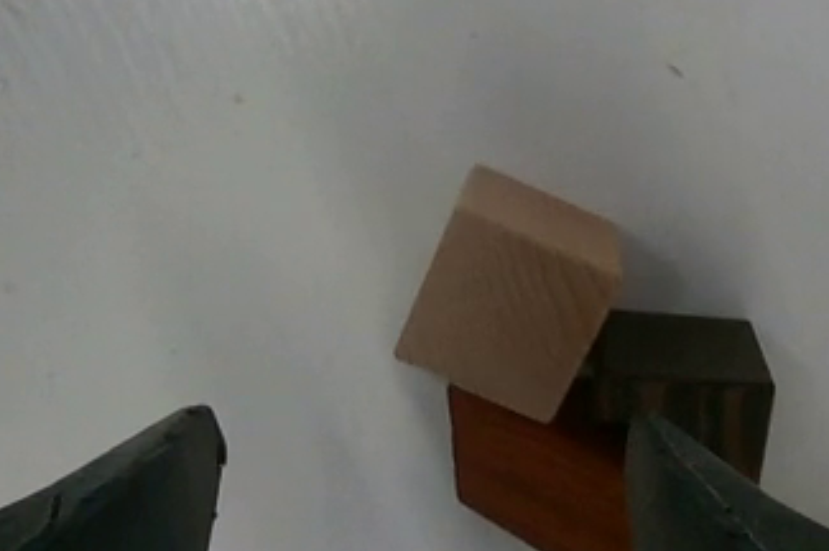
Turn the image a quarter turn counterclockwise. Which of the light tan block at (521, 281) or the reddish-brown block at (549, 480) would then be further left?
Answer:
The light tan block
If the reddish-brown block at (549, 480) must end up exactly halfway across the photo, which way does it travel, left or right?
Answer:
Left
